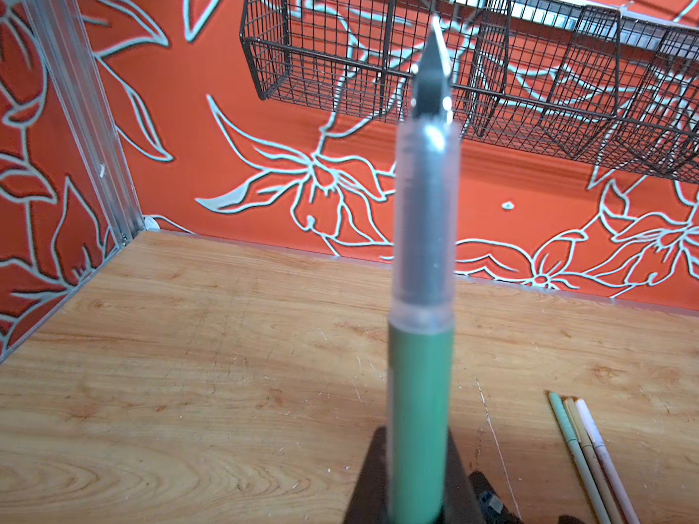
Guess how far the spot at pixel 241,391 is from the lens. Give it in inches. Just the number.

16.2

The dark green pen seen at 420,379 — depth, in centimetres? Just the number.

5.5

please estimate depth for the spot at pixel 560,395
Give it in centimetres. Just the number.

41.8

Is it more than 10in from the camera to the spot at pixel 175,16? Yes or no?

yes

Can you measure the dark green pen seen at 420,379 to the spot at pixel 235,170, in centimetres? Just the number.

56.1

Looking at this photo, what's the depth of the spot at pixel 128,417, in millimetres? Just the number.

388

